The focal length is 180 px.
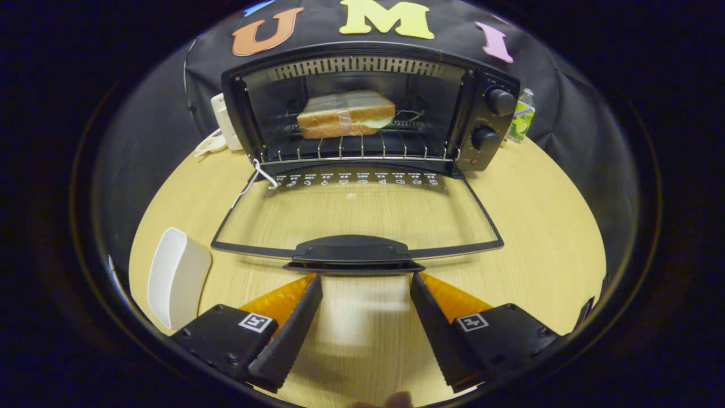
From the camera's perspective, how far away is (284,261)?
0.160 meters

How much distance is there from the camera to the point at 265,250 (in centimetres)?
13.6

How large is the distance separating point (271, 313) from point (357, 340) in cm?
7.8

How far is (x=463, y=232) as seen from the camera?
0.577 feet

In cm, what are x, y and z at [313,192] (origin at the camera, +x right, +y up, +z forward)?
(-6.8, 2.0, 22.1)

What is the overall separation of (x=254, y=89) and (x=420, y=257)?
27.1 cm

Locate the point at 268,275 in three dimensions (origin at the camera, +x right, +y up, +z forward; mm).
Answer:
(-97, -77, 147)

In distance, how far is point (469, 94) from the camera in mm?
137

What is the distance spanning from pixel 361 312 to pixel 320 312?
0.113 feet

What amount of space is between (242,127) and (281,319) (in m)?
0.240

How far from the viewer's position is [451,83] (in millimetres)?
149

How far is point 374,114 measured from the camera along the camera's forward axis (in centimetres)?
17.6

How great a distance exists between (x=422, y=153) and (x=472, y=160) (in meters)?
0.068

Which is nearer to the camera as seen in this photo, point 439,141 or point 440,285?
point 440,285

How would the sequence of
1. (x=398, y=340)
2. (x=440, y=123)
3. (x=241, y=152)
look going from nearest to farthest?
1. (x=398, y=340)
2. (x=440, y=123)
3. (x=241, y=152)

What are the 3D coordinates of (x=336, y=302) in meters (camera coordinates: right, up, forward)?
(-0.027, -0.094, 0.134)

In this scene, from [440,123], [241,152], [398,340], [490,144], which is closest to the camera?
[398,340]

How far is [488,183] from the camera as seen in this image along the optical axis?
23.6cm

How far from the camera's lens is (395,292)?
0.140 metres

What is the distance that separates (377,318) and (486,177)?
0.900ft

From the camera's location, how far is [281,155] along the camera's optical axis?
21.8 centimetres

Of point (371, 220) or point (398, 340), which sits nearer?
point (398, 340)
